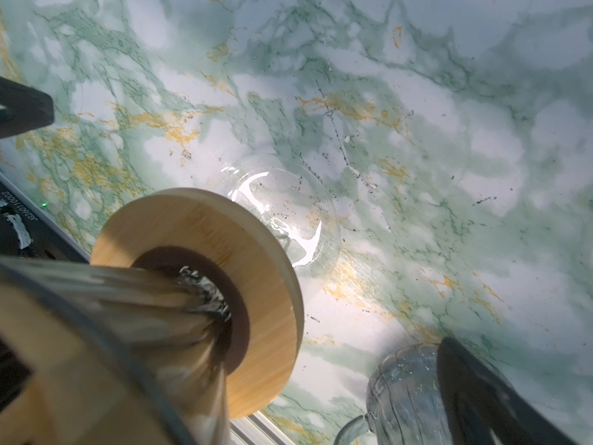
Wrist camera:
| Image up/down needed from the gripper's centerline for the round wooden collar at [179, 227] | Up |
| the round wooden collar at [179, 227] side relative to gripper (left/right) | Left |
| axial distance tip to the round wooden collar at [179, 227] | 3.3 centimeters |
